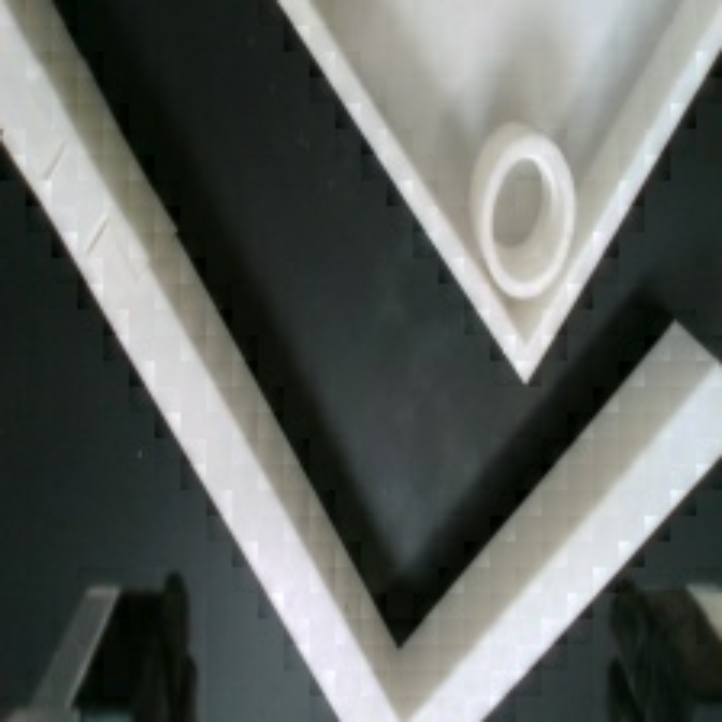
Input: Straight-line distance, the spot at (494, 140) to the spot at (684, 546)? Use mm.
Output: 145 mm
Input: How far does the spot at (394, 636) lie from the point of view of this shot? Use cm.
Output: 24.4 cm
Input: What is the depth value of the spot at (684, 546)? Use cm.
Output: 23.7 cm
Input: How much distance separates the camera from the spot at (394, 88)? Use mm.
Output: 196 mm
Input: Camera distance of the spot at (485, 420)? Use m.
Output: 0.225 m
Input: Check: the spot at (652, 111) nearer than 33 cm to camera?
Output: yes
